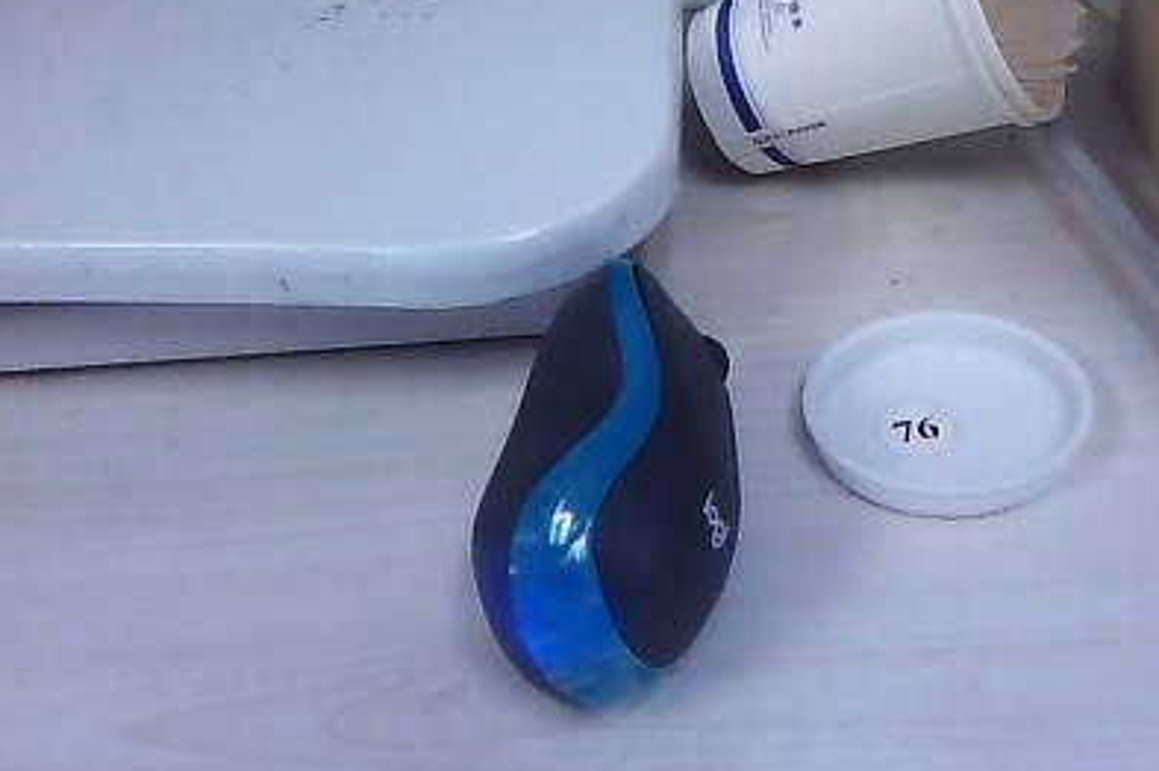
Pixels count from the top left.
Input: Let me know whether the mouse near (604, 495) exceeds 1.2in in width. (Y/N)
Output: Y
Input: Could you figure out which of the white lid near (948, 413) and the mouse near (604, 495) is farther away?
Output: The white lid is the farther one.
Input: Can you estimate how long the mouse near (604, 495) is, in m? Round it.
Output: Looks like 0.08m.
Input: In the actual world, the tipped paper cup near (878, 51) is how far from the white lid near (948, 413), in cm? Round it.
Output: Around 10cm, point to point.
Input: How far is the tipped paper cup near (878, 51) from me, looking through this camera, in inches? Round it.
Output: About 14in from the camera.
